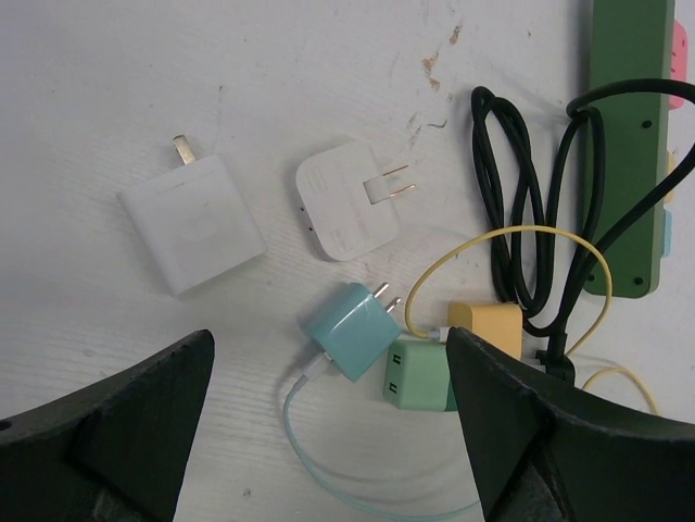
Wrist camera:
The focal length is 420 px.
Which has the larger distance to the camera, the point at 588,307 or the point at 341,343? The point at 588,307
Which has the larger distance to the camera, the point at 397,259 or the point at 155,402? The point at 397,259
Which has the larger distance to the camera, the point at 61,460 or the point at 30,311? The point at 30,311
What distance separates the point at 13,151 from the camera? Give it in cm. 20.5 cm
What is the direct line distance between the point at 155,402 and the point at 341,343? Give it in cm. 14.3 cm
